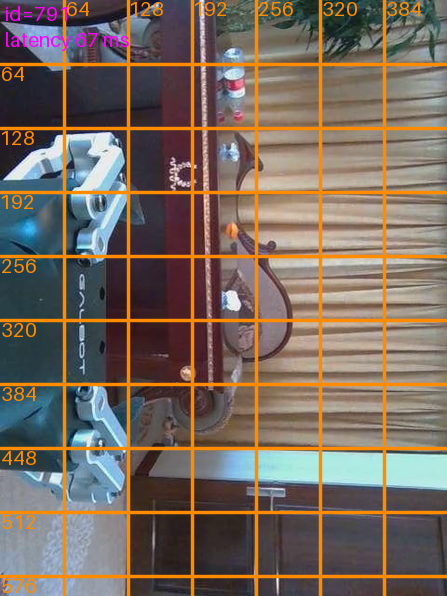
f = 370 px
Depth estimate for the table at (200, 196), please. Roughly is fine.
1.0 metres.
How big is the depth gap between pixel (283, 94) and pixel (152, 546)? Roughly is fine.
0.7 metres.
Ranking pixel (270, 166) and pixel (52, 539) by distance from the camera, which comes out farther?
Pixel (270, 166).
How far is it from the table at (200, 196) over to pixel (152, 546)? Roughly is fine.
2.3 metres.
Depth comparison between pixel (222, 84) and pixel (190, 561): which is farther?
Pixel (190, 561).
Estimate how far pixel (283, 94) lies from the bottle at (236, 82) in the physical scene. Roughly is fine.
2.2 metres.
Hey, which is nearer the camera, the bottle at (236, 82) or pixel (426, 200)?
The bottle at (236, 82).
